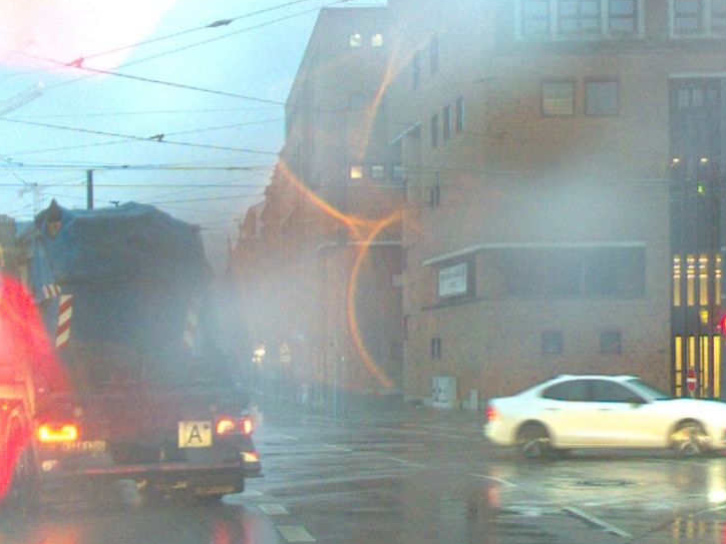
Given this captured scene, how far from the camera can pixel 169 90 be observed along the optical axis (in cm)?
1918

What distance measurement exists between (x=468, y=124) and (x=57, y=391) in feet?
170

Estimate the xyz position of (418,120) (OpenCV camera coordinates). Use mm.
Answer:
(2725, -7063, 79720)

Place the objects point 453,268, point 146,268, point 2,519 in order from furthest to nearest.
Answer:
point 453,268 > point 146,268 > point 2,519

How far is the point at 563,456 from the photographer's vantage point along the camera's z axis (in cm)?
2860

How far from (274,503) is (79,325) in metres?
2.94

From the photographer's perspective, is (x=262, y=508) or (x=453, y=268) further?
(x=453, y=268)

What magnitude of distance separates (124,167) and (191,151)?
81 cm

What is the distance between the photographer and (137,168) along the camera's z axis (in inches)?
747

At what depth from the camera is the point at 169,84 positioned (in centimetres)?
1912

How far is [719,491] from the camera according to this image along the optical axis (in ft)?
90.9

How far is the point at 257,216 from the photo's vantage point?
1930 cm

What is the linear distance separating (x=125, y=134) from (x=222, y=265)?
1838 millimetres

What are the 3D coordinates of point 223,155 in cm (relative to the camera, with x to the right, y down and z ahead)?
(-163, -129, 1927)

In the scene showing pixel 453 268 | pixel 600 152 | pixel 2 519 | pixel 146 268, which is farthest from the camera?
pixel 453 268

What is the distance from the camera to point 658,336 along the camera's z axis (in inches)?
2585

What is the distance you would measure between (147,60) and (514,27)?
1994 inches

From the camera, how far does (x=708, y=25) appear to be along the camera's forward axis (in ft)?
217

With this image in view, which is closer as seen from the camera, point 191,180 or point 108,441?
point 108,441

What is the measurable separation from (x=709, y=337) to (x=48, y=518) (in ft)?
166

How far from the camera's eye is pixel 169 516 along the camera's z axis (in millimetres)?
18918

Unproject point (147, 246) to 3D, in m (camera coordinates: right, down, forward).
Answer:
(-2.48, -0.27, 19.06)

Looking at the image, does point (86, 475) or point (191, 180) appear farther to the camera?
point (191, 180)
